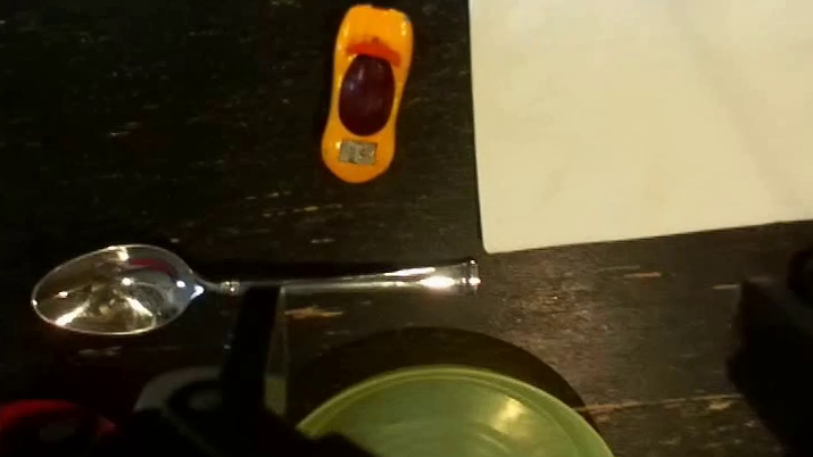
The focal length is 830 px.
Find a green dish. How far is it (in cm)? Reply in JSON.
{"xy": [478, 433], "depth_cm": 40.1}
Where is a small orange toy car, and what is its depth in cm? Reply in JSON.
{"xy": [376, 39], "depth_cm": 32.6}
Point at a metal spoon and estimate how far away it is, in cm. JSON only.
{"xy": [124, 289], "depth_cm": 36.5}
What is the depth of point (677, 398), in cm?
39.7
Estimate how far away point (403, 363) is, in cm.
39.2
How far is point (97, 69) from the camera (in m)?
0.346
